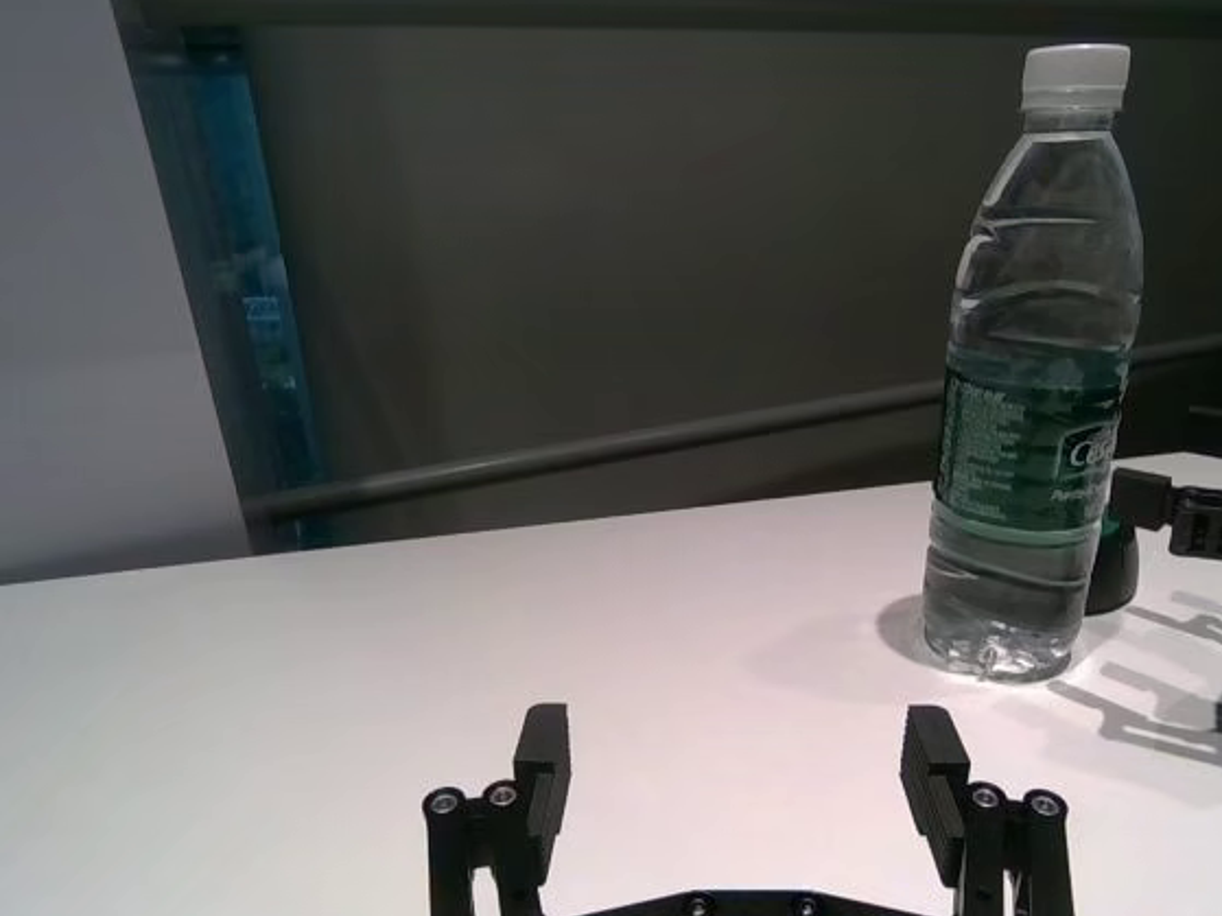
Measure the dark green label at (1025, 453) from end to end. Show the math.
True span: about 5.7 cm
Edges: (942, 445), (1109, 462)
Apparent span = sqrt((1109 - 942)^2 + (462 - 445)^2) = 168 px
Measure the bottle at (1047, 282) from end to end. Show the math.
True span: about 22.2 cm
Edges: (1007, 681), (1072, 46)
Apparent span = sqrt((1072 - 1007)^2 + (681 - 46)^2) = 638 px
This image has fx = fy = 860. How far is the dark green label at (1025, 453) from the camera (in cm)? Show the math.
Distance from the camera = focal length * true span / apparent span = 860 * 5.7 / 168 = 29.2 cm
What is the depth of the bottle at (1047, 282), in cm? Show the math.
Distance from the camera = focal length * true span / apparent span = 860 * 22.2 / 638 = 29.9 cm
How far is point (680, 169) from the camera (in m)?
0.840
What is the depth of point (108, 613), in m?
0.403
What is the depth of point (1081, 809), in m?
0.268
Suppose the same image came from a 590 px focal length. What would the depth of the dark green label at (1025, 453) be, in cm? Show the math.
Distance from the camera = focal length * true span / apparent span = 590 * 5.7 / 168 = 20.0 cm
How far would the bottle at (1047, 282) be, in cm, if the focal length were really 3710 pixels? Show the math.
Distance from the camera = focal length * true span / apparent span = 3710 * 22.2 / 638 = 129.1 cm
